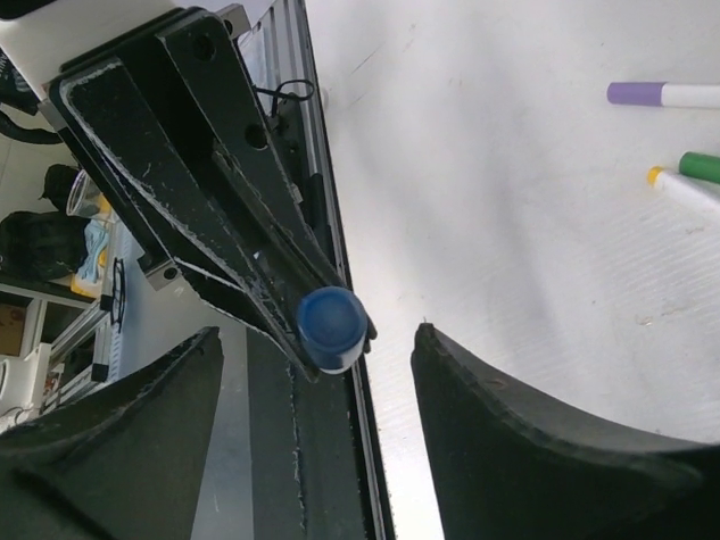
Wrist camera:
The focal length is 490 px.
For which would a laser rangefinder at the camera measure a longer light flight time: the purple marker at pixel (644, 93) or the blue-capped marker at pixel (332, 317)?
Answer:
the purple marker
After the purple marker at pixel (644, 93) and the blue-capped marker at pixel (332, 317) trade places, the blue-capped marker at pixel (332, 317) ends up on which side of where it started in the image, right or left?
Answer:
right
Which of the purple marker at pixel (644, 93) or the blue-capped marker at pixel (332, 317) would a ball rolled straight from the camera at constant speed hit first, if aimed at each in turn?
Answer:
the blue-capped marker
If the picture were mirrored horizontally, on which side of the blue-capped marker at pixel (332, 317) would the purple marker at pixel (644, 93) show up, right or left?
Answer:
left
